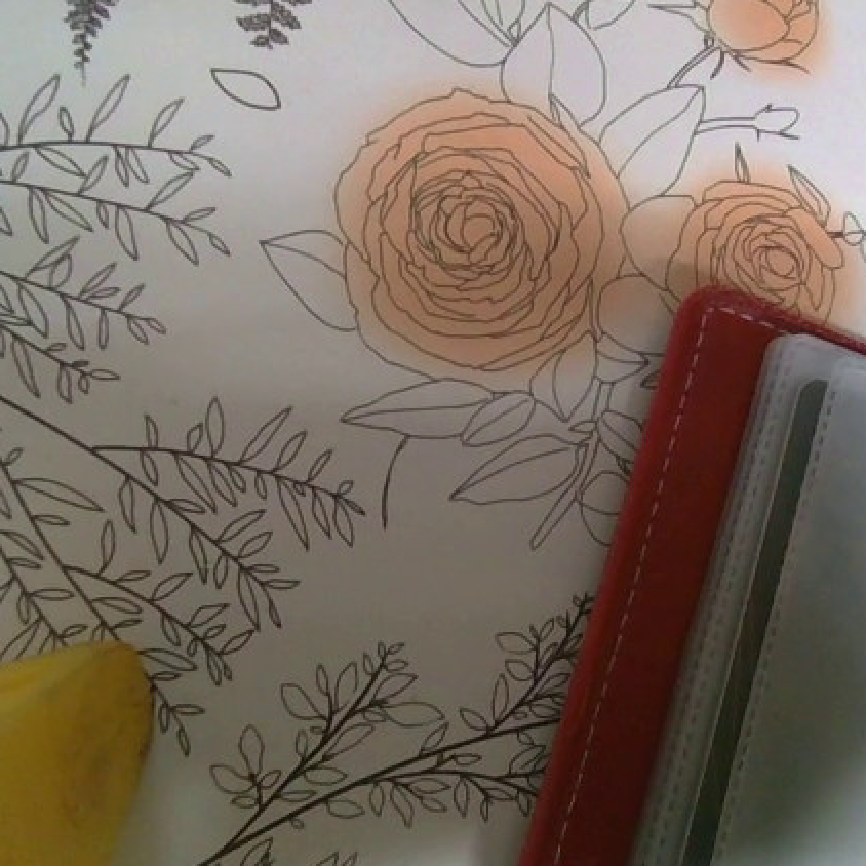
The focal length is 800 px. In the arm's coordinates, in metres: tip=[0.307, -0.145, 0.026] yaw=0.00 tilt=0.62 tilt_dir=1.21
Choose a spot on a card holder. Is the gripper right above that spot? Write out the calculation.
Card holder: at (633, 602)
Going straight down, the gripper lands at: (518, 648)
Error right in the picture ≈ 0.015 m
Error up in the picture ≈ 0.005 m
Picture right, in the arm's axes = (cos(yaw), sin(yaw)) = (cos(0.00), sin(0.00)) = (1.000, 0.000)
Picture up, in the arm's axes = (-sin(yaw), cos(yaw)) = (0.000, 1.000)
Move = error right × picture right + error up × picture up = 0.015 × (1.000, 0.000) + 0.005 × (0.000, 1.000) = (0.015, 0.005) m
Goal = tip + move = (0.307, -0.145) + (0.015, 0.005) = (0.322, -0.140) m
Distance to move = √(0.015² + 0.005²) = 0.016 m
Lined up (within 0.02 m)? 0.016 < 0.02, so yes
